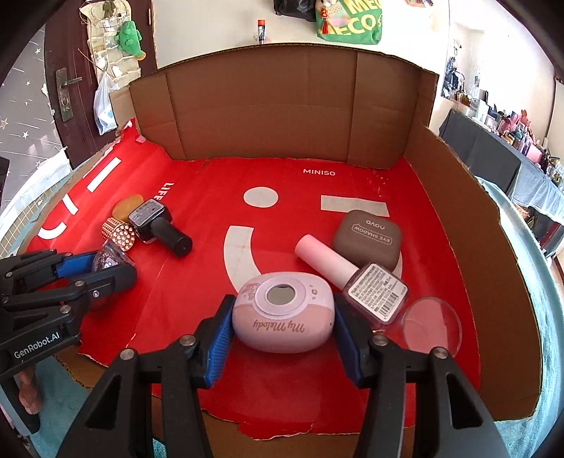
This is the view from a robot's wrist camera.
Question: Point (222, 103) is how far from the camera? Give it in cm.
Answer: 19.5 cm

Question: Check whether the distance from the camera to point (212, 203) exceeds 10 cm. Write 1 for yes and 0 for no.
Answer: 1

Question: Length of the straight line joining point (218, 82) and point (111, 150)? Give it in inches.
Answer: 6.0 in

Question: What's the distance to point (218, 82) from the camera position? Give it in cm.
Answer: 17.6 cm

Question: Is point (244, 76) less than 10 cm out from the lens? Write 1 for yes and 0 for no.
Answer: 0

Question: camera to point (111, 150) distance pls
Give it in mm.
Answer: 185 mm

